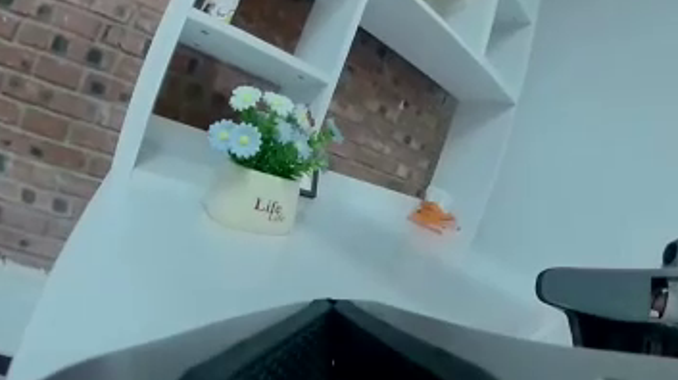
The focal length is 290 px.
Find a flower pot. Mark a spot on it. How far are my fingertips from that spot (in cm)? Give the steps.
Where the fingertips would meet: at (352, 295), depth ~ 11.0 cm
Flower pot: at (244, 198), depth ~ 34.3 cm
Forward = object depth - fingertip depth = 34.3 - 11.0 = 23.3 cm
Right of the fingertips ~ -11.5 cm
Down from the fingertips ~ -0.9 cm
Straight-line distance = sqrt(forward**2 + right**2 + down**2) = sqrt(23.3**2 + (-11.5)**2 + (-0.9)**2) = 26.0 cm
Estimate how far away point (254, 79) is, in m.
0.733
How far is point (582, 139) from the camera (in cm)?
91.2
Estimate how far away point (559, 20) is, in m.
1.089
